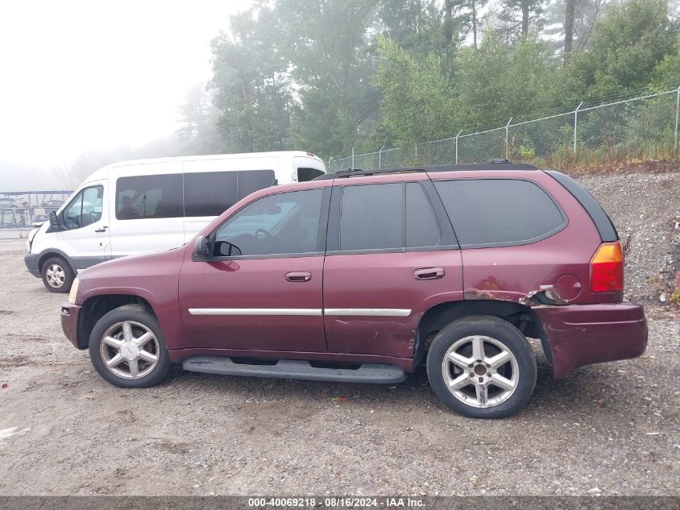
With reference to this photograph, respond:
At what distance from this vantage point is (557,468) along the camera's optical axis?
2.83m

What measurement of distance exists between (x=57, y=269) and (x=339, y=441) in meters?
8.43

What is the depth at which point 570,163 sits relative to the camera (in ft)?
42.0

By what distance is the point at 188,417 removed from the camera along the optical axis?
3716mm

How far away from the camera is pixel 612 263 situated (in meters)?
3.23

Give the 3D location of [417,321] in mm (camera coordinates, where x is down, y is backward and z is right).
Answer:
(466, -3523, 548)

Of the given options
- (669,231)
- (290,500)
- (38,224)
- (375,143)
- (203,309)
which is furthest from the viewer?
(375,143)

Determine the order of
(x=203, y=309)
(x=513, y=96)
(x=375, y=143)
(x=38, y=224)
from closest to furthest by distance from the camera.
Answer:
(x=203, y=309)
(x=38, y=224)
(x=513, y=96)
(x=375, y=143)

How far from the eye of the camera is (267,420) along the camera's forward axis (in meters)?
3.62

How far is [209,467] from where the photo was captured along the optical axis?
2997 millimetres

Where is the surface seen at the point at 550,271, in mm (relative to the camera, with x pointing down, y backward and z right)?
(106, -3282, 1385)

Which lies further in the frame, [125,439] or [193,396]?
[193,396]

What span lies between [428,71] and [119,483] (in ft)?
66.3

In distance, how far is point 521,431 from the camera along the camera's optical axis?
10.8ft

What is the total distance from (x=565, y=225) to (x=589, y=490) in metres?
1.63

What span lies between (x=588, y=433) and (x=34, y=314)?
7768mm

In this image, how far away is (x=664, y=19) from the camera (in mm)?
18271

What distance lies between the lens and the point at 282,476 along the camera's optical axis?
9.38 ft

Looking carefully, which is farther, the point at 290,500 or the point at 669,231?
the point at 669,231

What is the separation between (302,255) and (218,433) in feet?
4.62

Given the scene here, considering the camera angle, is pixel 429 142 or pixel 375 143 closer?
pixel 429 142

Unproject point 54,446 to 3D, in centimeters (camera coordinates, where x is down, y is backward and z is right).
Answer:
(128, -334, -191)

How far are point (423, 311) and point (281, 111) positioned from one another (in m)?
43.8
